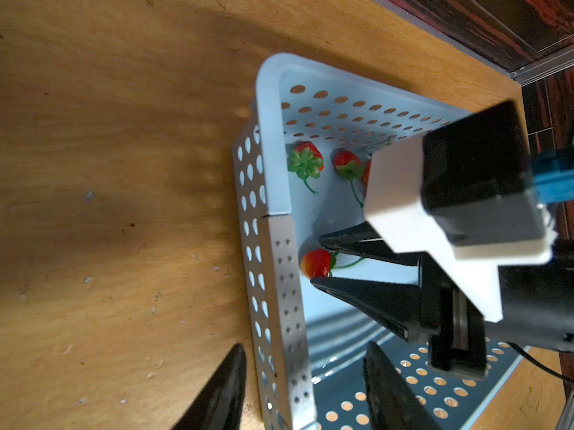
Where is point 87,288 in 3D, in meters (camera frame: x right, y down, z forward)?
(-0.104, 0.036, 0.129)

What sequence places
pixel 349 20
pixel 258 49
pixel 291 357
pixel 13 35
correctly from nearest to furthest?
pixel 291 357 → pixel 13 35 → pixel 258 49 → pixel 349 20

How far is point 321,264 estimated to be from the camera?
7.37 inches

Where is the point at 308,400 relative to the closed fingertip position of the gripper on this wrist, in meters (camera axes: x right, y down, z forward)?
(0.005, 0.019, 0.001)

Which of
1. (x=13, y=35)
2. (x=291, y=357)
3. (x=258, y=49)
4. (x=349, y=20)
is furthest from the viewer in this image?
(x=349, y=20)

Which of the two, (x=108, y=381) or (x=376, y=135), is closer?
(x=108, y=381)

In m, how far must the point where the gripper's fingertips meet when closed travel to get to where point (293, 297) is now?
0.020

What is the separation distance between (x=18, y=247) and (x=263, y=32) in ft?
0.676

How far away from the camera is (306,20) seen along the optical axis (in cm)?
22.7

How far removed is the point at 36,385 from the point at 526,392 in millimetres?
691

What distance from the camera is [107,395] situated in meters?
0.130

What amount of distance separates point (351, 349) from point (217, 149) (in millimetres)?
195

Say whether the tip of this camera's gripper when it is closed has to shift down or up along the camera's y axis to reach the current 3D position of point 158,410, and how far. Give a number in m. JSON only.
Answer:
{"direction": "down", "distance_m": 0.054}

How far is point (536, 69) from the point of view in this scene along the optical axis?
537 millimetres

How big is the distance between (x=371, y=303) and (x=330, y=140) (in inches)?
4.86

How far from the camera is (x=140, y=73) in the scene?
15.1 cm

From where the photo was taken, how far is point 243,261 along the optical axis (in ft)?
0.560

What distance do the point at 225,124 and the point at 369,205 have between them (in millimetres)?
131

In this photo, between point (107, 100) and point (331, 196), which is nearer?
point (107, 100)

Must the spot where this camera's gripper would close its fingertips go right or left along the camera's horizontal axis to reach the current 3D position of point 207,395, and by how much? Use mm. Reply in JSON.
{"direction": "left", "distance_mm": 26}

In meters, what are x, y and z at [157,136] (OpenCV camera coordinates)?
(-0.080, -0.045, 0.152)

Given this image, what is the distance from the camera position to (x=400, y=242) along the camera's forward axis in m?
0.084

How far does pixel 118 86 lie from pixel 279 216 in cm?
12.8

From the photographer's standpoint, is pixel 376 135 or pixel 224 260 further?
pixel 376 135

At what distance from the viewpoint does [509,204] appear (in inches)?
2.34

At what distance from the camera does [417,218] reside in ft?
0.241

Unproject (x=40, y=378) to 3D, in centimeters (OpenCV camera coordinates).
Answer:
(-11.7, 7.3, 11.8)
